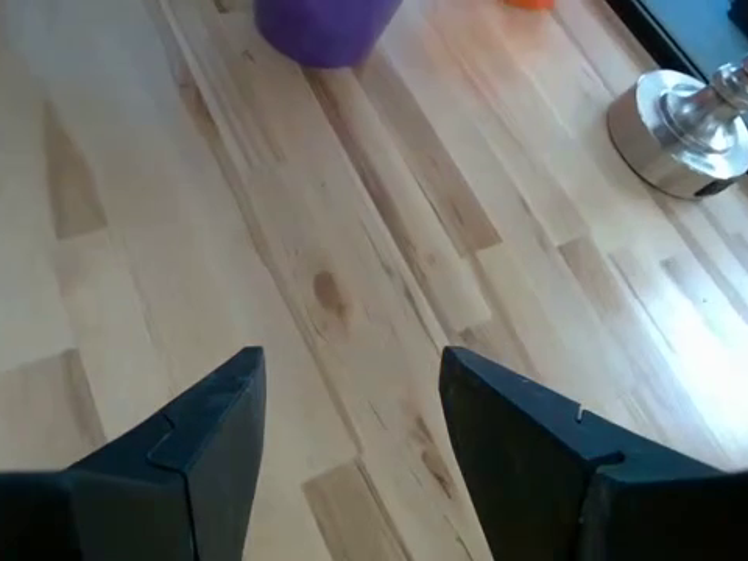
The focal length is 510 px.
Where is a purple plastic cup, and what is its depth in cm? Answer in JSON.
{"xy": [323, 31], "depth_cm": 38.8}
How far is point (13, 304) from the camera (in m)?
0.290
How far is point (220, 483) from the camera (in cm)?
7.1
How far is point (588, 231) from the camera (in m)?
0.423
